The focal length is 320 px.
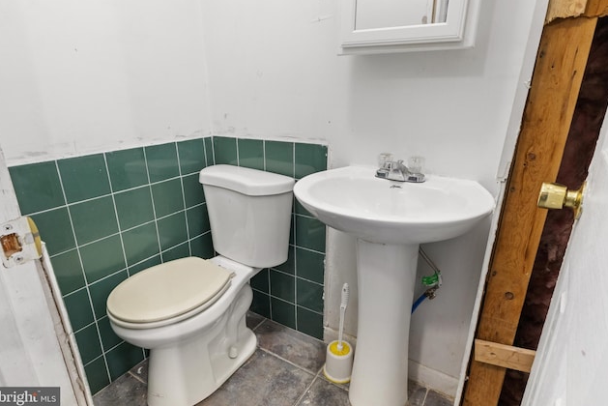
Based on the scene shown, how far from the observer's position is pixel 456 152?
3.30ft

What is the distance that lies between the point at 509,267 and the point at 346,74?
774 mm

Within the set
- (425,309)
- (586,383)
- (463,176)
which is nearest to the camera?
(586,383)

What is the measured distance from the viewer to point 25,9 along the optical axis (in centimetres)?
90

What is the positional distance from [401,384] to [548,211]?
2.49 feet

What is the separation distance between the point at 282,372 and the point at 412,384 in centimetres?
52

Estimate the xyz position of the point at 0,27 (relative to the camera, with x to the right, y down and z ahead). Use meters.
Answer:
(-0.81, -0.47, 0.86)

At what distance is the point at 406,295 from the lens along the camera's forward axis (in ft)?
3.35

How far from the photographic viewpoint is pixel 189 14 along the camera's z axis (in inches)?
52.1

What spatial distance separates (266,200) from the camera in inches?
49.5

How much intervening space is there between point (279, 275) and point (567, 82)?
1227 millimetres

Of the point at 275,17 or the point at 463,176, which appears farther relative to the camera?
the point at 275,17

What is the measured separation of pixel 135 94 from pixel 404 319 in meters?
1.23

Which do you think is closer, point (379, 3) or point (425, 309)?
point (379, 3)

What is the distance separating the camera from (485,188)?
3.18 feet

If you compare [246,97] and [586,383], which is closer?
[586,383]

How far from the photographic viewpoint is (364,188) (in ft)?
3.56

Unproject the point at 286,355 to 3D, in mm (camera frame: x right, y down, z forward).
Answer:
(-77, 675, 1434)

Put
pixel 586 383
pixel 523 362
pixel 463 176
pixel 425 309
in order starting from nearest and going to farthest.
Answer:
pixel 586 383 < pixel 523 362 < pixel 463 176 < pixel 425 309

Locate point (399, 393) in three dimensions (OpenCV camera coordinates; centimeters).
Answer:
(34, 68, 115)

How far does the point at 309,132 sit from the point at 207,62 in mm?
584

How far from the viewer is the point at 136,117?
1207mm

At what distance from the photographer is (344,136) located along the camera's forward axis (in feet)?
3.89
